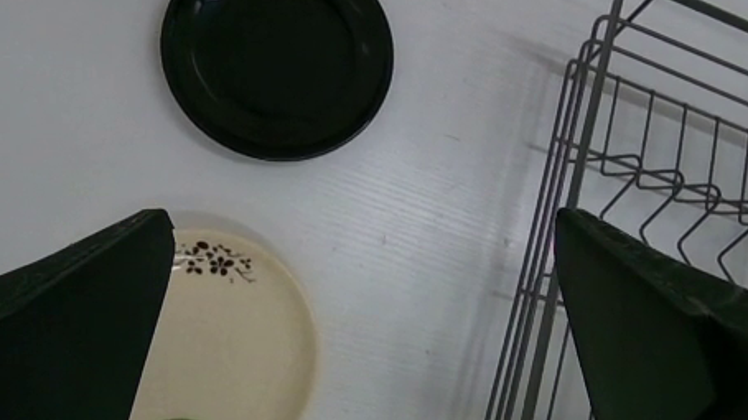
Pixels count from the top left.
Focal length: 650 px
To tow the cream-tan plate @ (224, 358) further from the centre of the photo, which side of it should the rope be tied to, right or left? Format: JSON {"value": "left"}
If the image is split into two equal columns numbered 0 and 1 from the left, which holds the rack @ (643, 175), column 1 or column 0? Format: JSON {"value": "column 1"}
